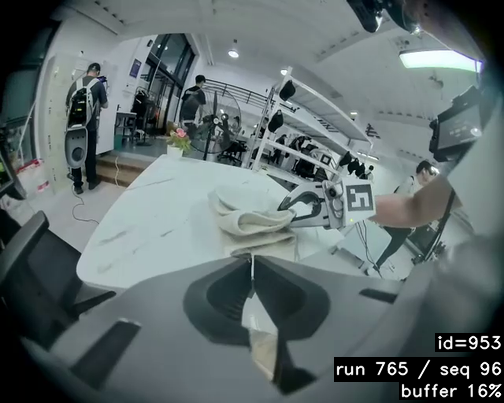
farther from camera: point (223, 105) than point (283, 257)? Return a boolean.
true
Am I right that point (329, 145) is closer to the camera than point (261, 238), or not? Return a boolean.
false
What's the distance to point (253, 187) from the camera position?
about 55 cm
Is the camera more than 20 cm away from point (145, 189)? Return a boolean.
true
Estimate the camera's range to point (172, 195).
about 28 cm
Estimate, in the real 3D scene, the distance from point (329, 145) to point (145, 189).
about 264 cm
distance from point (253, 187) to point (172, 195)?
about 35 cm
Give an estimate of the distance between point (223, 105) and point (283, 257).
about 160 cm
